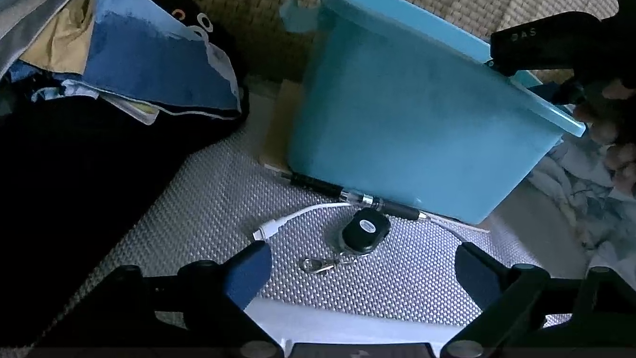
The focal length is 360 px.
* **true width of the black key fob:** 1 inch.
* **the teal bin camera distance:** 10 inches.
